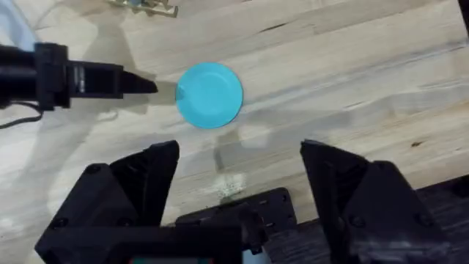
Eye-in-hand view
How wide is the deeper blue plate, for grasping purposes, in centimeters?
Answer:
Approximately 11.5cm.
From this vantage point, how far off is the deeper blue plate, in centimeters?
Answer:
Approximately 46.5cm.
